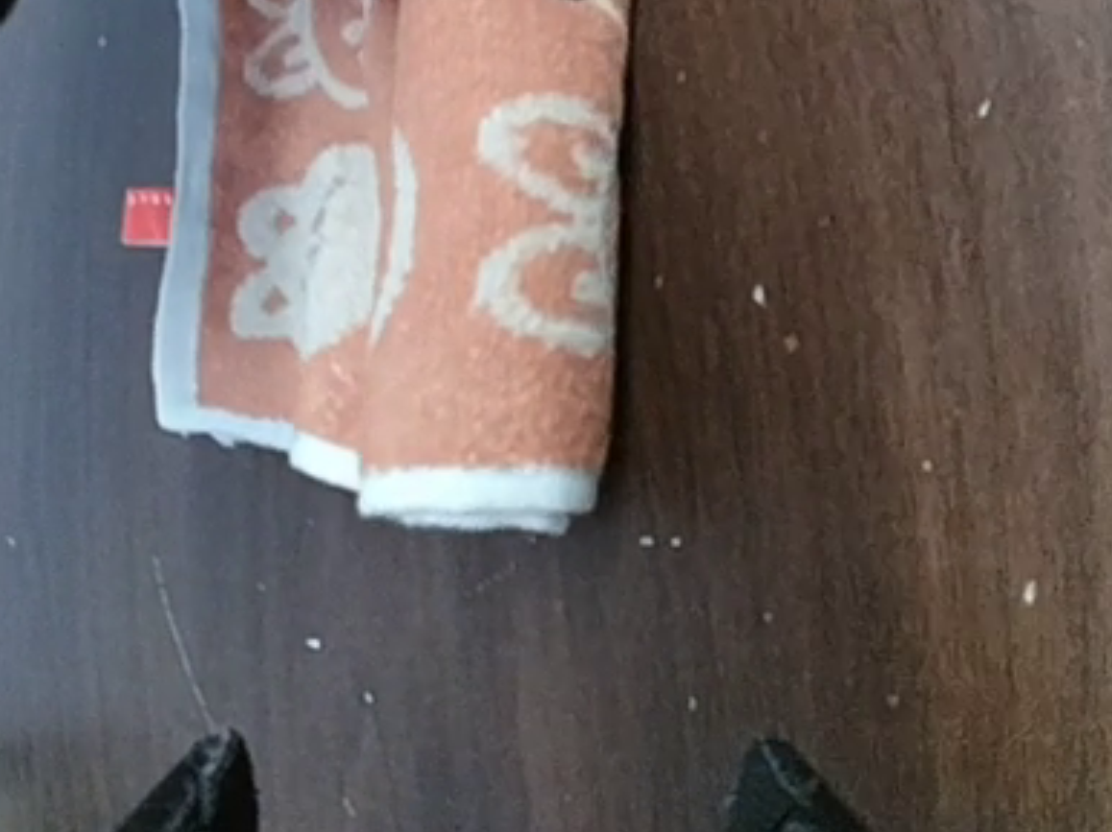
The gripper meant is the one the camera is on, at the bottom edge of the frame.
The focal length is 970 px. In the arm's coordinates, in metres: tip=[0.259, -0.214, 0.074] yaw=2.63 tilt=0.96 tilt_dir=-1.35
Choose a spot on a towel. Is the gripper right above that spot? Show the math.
Towel: at (387, 283)
Where the gripper would land: (770, 700)
Offset right in the picture: about -0.038 m
Offset up in the picture: about 0.064 m
Picture right, in the arm's axes = (cos(yaw), sin(yaw)) = (cos(2.63), sin(2.63)) = (-0.872, 0.490)
Picture up, in the arm's axes = (-sin(yaw), cos(yaw)) = (-0.490, -0.872)
Move = offset right * picture right + offset up * picture up = -0.038 * (-0.872, 0.490) + 0.064 * (-0.490, -0.872) = (0.002, -0.074) m
New position = tip + move = (0.259, -0.214) + (0.002, -0.074) = (0.261, -0.288) m
Distance to move = sqrt(0.002^2 + (-0.074)^2) = 0.074 m
Lined up (within 0.02 m)? 0.074 >= 0.02, so no
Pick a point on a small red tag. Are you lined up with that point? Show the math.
Small red tag: at (145, 205)
Where the gripper would land: (770, 700)
Offset right in the picture: about -0.205 m
Offset up in the picture: about 0.124 m
Picture right, in the arm's axes = (cos(yaw), sin(yaw)) = (cos(2.63), sin(2.63)) = (-0.872, 0.490)
Picture up, in the arm's axes = (-sin(yaw), cos(yaw)) = (-0.490, -0.872)
Move = offset right * picture right + offset up * picture up = -0.205 * (-0.872, 0.490) + 0.124 * (-0.490, -0.872) = (0.118, -0.209) m
New position = tip + move = (0.259, -0.214) + (0.118, -0.209) = (0.377, -0.423) m
Distance to move = sqrt(0.118^2 + (-0.209)^2) = 0.240 m
Lined up (within 0.02 m)? 0.240 >= 0.02, so no
